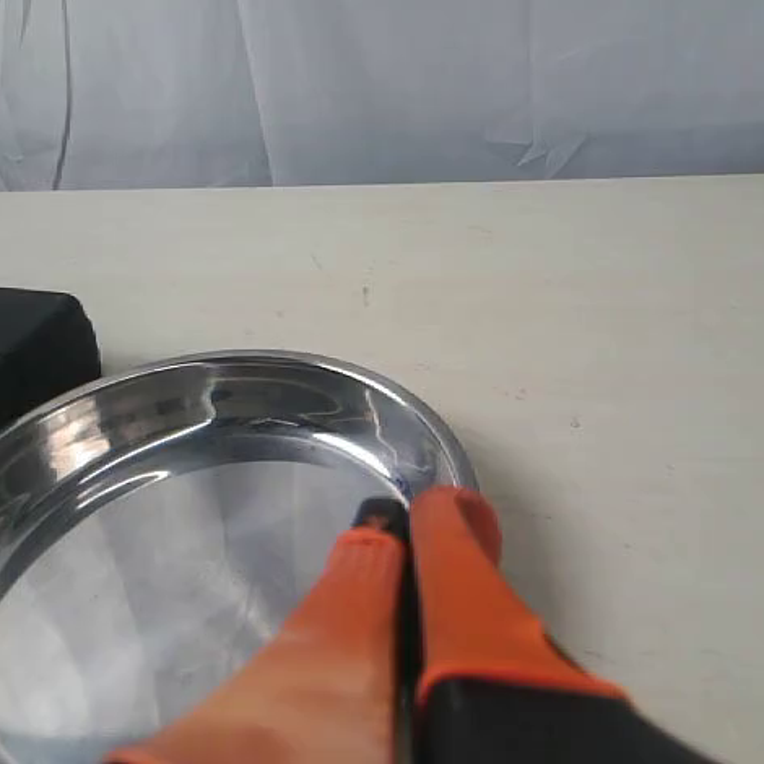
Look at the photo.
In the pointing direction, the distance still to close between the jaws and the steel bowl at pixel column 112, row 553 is 20.0 cm.
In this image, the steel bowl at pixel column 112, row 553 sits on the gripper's left.
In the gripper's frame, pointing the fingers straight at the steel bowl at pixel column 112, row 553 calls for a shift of 12.9 cm left and 14.0 cm down.
